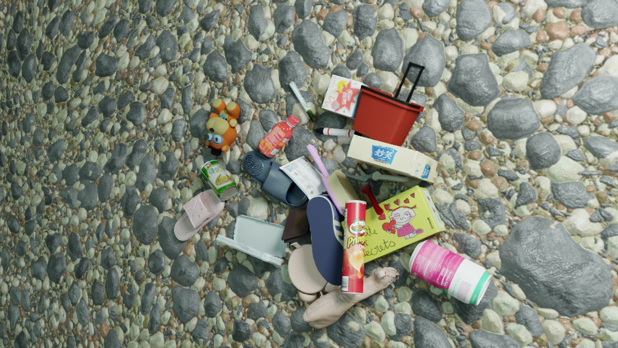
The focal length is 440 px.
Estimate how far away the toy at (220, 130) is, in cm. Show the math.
Endpoints: (223, 100), (216, 156)
Physical span ≈ 17.5 cm
Apparent span = √((223 − 216)² + (156 − 100)²) = 56 px
Depth = focal length × physical span ÷ apparent span = 440 × 17.5 ÷ 56 = 137.5 cm
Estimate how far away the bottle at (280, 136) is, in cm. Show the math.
Endpoints: (296, 117), (262, 153)
Physical span ≈ 14.5 cm
Apparent span = √((296 − 262)² + (153 − 117)²) = 50 px
Depth = focal length × physical span ÷ apparent span = 440 × 14.5 ÷ 50 = 127.6 cm
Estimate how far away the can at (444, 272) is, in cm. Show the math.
Endpoints: (412, 253), (485, 291)
Physical span ≈ 18.8 cm
Apparent span = √((485 − 412)² + (291 − 253)²) = 82 px
Depth = focal length × physical span ÷ apparent span = 440 × 18.8 ÷ 82 = 100.9 cm
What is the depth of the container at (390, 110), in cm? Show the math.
Endpoints: (355, 133), (424, 67)
Physical span ≈ 23.5 cm
Apparent span = √((424 − 355)² + (133 − 67)²) = 95 px
Depth = focal length × physical span ÷ apparent span = 440 × 23.5 ÷ 95 = 108.8 cm
